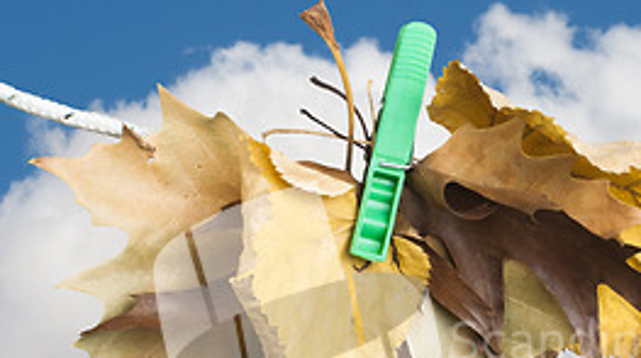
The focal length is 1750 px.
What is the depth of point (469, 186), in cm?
50.7
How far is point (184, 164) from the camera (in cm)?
50.2
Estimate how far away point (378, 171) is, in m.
0.506
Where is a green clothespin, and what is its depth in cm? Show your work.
Pixel: (393, 140)
Opposite edges: (369, 259), (420, 23)
Size in the image = sqrt((420 - 369)^2 + (259 - 23)^2) = 241 px
Actual size: about 7.0 cm
Distance = focal length * actual size / size in the image = 1750 * 7.0 / 241 = 50.8 cm
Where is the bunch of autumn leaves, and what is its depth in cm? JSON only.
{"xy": [398, 320], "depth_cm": 50.5}
